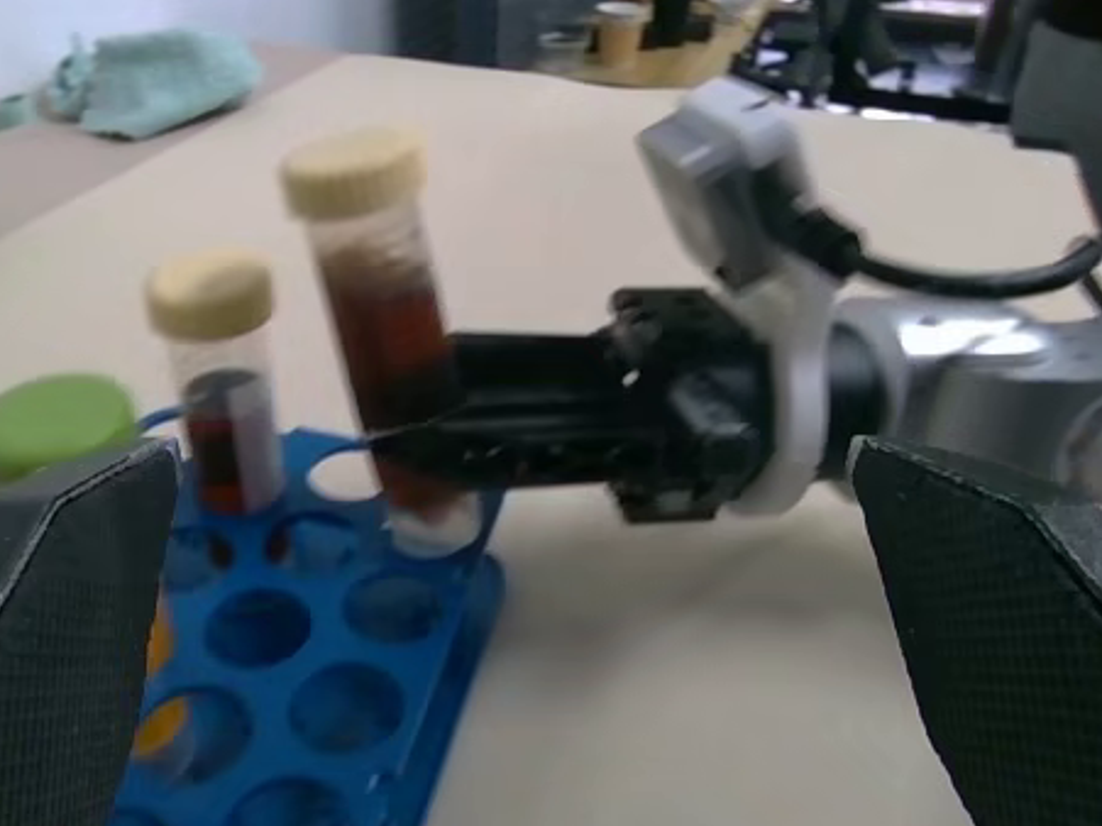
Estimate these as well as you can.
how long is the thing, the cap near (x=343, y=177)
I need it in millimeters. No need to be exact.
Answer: 32 millimetres
